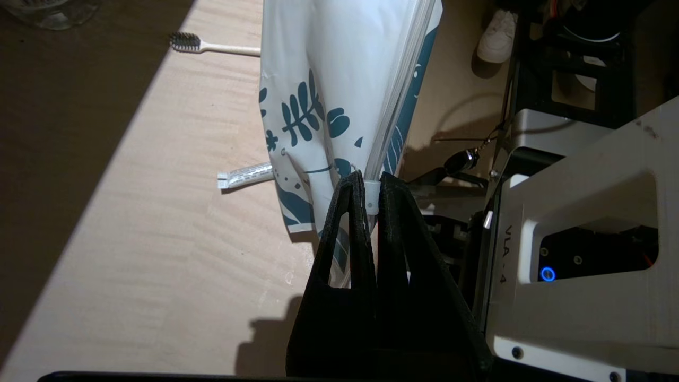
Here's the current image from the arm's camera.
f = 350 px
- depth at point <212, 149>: 26 centimetres
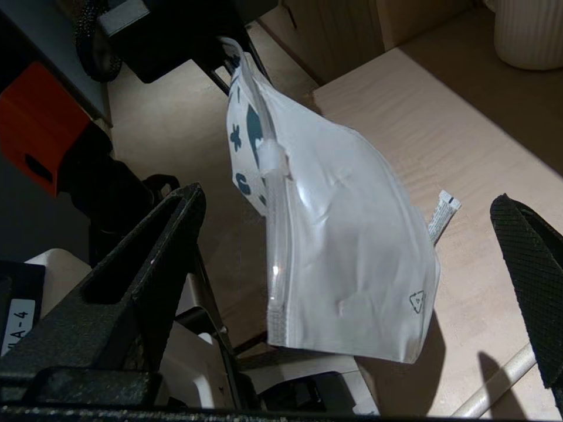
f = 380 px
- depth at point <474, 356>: 23 centimetres
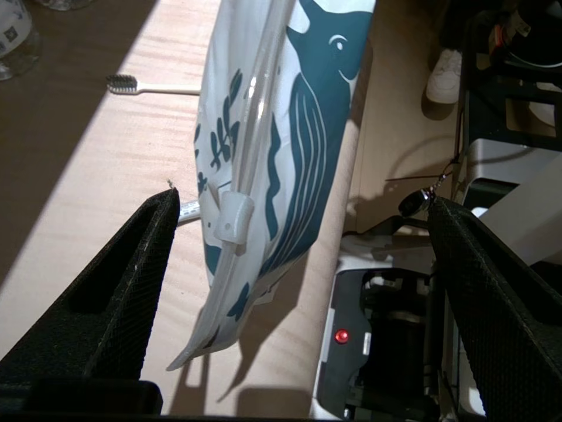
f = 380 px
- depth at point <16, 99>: 29 centimetres
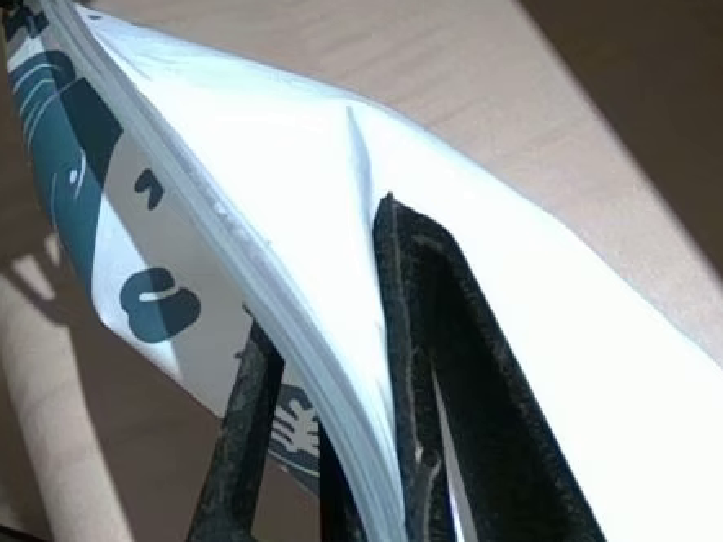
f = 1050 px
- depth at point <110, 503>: 28 centimetres
